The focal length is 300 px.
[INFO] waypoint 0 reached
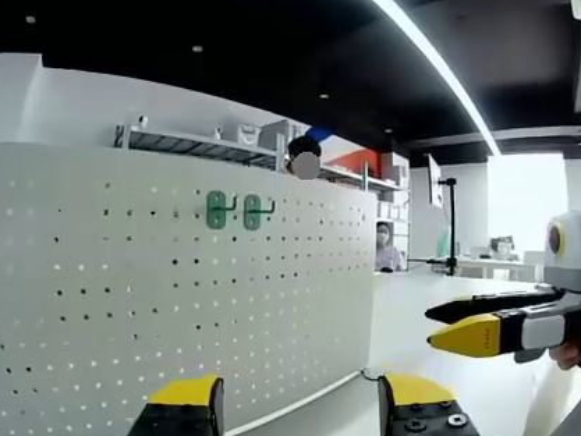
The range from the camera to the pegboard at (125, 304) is 10.1 inches.
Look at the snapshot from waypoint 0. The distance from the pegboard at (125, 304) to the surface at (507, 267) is 142.9 inches.
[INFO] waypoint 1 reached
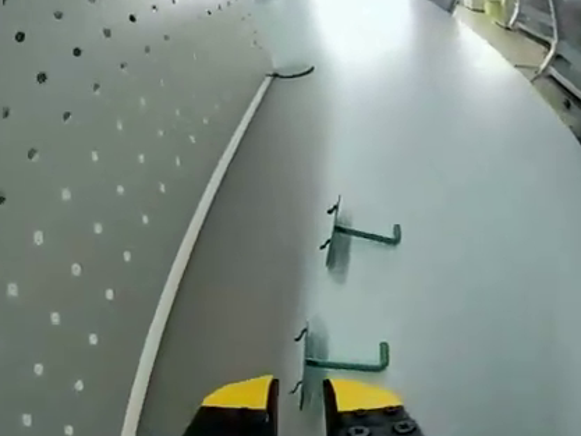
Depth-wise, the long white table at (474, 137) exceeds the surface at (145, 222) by 2.0 inches.
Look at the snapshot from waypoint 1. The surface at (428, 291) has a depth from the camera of 5.6 inches.
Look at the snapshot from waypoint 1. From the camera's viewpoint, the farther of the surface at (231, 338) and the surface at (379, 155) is the surface at (379, 155).
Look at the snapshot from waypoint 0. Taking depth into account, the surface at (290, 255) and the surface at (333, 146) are 177.1 inches apart.
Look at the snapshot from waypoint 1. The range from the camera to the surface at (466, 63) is 12.3 inches.
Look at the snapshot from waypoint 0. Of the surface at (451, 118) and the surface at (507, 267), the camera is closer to the surface at (507, 267).
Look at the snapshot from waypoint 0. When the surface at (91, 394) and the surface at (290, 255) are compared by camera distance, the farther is the surface at (290, 255).
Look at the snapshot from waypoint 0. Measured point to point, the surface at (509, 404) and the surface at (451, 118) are 180.0 inches apart.
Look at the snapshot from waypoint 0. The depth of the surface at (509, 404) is 12.8 inches.
